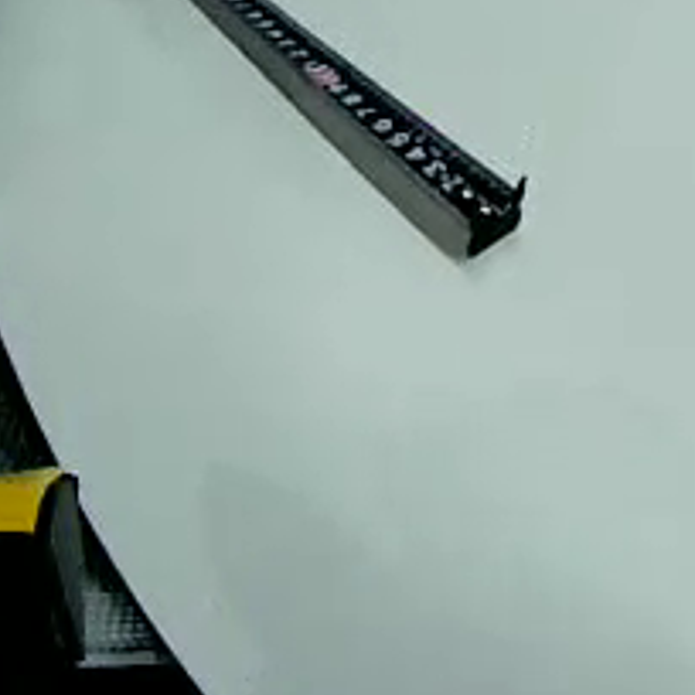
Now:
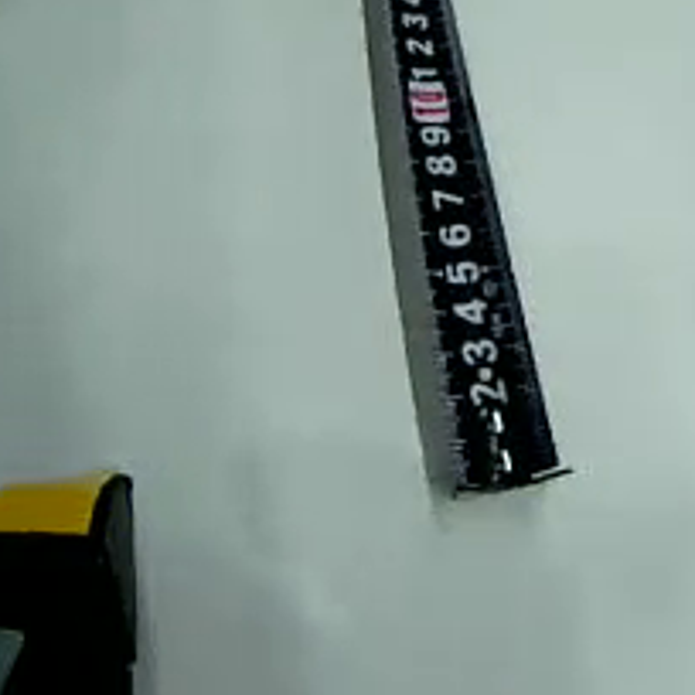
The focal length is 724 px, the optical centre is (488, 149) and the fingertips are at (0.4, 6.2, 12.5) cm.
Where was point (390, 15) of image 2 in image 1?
[270, 48]
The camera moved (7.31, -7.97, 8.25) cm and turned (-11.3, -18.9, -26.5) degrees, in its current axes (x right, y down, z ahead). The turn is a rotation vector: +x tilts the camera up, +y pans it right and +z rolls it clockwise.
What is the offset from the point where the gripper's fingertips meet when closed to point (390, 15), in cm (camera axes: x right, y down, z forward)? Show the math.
In image 1: (270, 48)
Lens distortion: small
Without the rotation = (270, 48) rotated by (11.3, 18.9, 26.5) degrees = (605, -130)
Shift in x = 605 - 390 = 215 px
Pixels from centre = 605 - 488 = 117 px
Depth = (focal length * move right - pixels from centre * move ahead) / shift = (724 * 7.31 - 117 * 8.25) / 215 = (5292.44 - 965.25) / 215 = 4327.19 / 215 = 20.1 cm
Right of the camera = (x - centre x) * depth / focal length = (390 - 488) * 20.1 / 724 = -2.7 cm
Down from the camera = (y - centre y) * depth / focal length = (15 - 149) * 20.1 / 724 = -3.7 cm
Offset = (right, down, depth) - fingertips = (-2.7, -3.7, 20.1) - (0.4, 6.2, 12.5) = (-3.1, -9.9, 7.6) cm
Between the fingers? no
